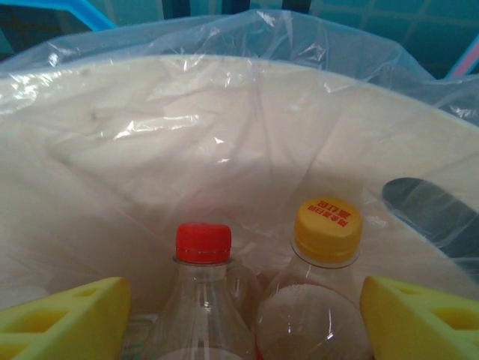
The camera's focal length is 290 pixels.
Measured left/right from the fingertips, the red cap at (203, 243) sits 0.021 metres to the left.
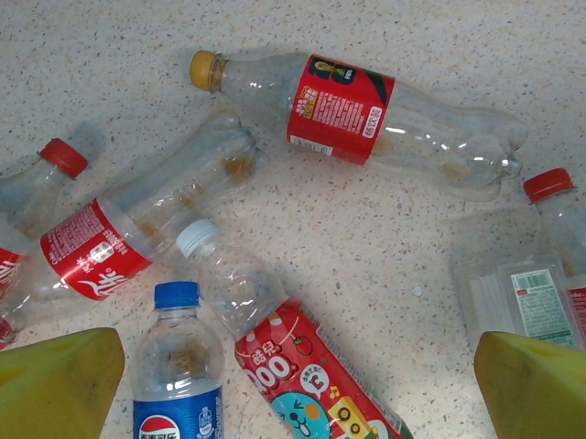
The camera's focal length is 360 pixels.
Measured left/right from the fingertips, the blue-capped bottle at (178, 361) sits 0.076 metres to the left.
